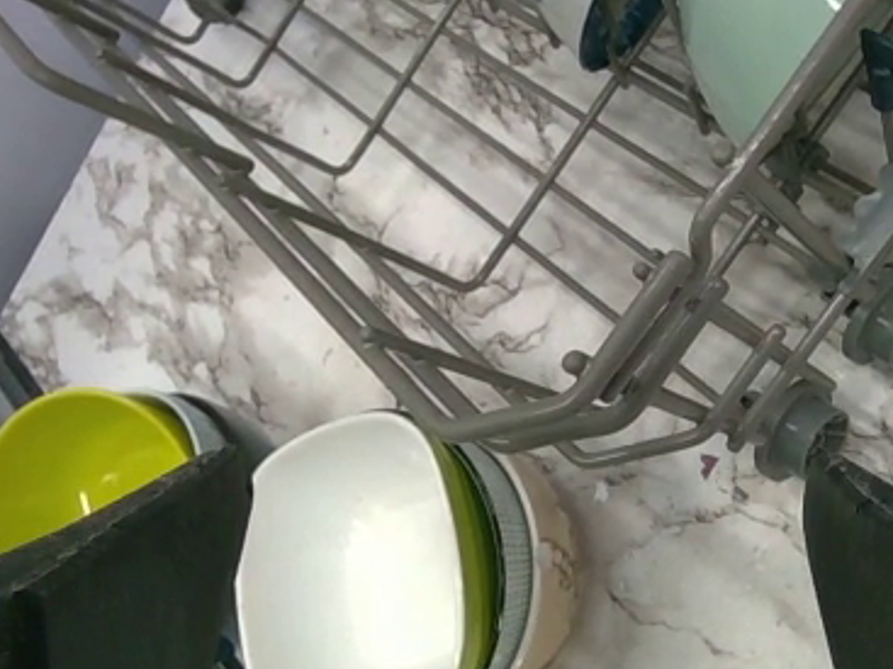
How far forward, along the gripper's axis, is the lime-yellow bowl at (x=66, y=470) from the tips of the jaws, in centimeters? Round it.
15 cm
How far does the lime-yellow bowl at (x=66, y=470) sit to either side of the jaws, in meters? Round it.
left 0.21 m
